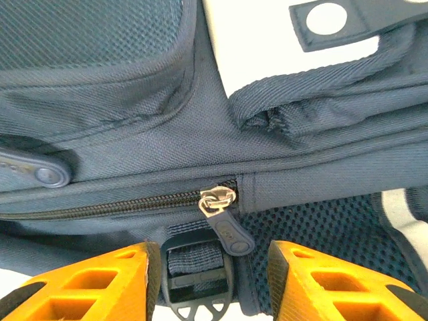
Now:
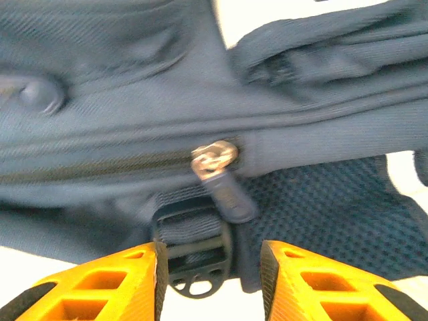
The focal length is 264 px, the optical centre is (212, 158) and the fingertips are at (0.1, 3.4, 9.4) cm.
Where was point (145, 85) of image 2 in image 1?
[149, 135]
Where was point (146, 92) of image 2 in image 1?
[150, 142]
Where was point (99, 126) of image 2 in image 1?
[110, 173]
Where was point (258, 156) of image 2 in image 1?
[254, 196]
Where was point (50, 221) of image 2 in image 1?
[69, 249]
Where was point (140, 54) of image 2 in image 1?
[144, 109]
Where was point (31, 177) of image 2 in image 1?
[53, 214]
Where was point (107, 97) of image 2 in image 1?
[115, 147]
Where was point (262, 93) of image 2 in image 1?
[258, 140]
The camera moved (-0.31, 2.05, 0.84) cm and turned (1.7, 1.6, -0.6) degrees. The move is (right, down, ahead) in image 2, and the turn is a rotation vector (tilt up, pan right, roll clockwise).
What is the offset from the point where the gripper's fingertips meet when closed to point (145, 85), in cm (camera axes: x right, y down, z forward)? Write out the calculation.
Same point in image 1: (149, 135)
Lens distortion: small
Corrected for the turn = (149, 135) rotated by (-1.7, -1.6, 0.6) degrees = (142, 142)
Disparity in y = 142 - 85 = 57 px
Pixels from centre = 142 - 158 = -16 px
Depth = (focal length × move down - pixels from centre × move ahead) / disparity = (264 × 2.05 - (-16) × 0.84) / 57 = (541.2 - (-13.44)) / 57 = 554.64 / 57 = 9.7 cm
Right of the camera = (x - centre x) × depth / focal length = (145 - 212) × 9.7 / 264 = -2.5 cm
Down from the camera = (y - centre y) × depth / focal length = (85 - 158) × 9.7 / 264 = -2.7 cm
From the fingertips = (right, down, depth) - fingertips = (-2.5, -2.7, 9.7) - (0.1, 3.4, 9.4) = (-2.6, -6.1, 0.3) cm
Would closing now pinch that exact spot? no
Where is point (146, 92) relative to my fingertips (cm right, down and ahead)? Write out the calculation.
Same point in image 1: (150, 142)
Lens distortion: small
Corrected for the turn = (150, 142) rotated by (-1.7, -1.6, 0.6) degrees = (142, 149)
Disparity in y = 149 - 92 = 57 px
Pixels from centre = 149 - 158 = -9 px
Depth = (focal length × move down - pixels from centre × move ahead) / disparity = (264 × 2.05 - (-9) × 0.84) / 57 = (541.2 - (-7.56)) / 57 = 548.76 / 57 = 9.6 cm
Right of the camera = (x - centre x) × depth / focal length = (146 - 212) × 9.6 / 264 = -2.4 cm
Down from the camera = (y - centre y) × depth / focal length = (92 - 158) × 9.6 / 264 = -2.4 cm
From the fingertips = (right, down, depth) - fingertips = (-2.4, -2.4, 9.6) - (0.1, 3.4, 9.4) = (-2.5, -5.8, 0.2) cm
Would closing now pinch that exact spot? no
